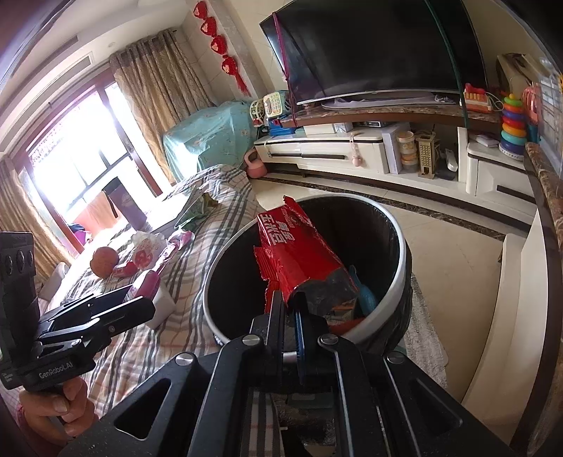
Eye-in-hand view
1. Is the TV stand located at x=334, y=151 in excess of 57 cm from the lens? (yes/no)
Yes
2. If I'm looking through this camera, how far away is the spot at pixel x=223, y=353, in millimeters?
69 mm
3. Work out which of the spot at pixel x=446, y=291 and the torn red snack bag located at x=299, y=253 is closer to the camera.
The torn red snack bag located at x=299, y=253
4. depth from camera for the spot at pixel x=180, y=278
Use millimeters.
288 mm
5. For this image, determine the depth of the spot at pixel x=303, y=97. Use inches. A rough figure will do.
49 in
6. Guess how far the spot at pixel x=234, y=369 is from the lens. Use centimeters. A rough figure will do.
6 cm
